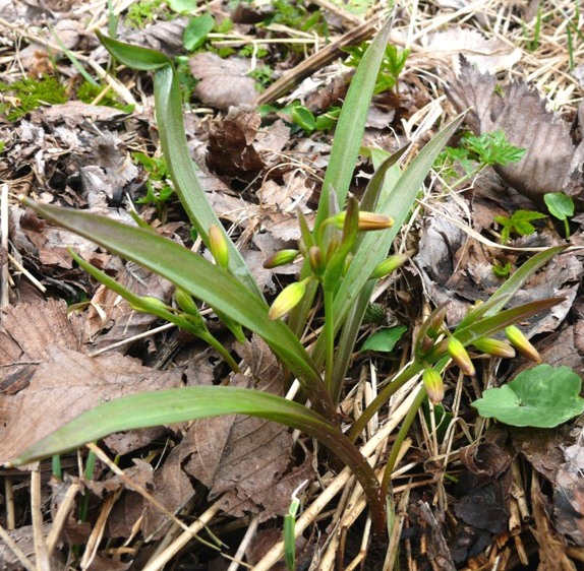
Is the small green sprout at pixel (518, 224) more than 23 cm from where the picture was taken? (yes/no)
yes
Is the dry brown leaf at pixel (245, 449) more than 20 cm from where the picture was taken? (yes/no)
yes
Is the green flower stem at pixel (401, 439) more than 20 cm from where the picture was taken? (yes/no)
yes
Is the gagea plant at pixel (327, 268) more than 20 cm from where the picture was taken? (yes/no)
yes
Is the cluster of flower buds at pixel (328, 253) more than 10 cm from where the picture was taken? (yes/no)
yes
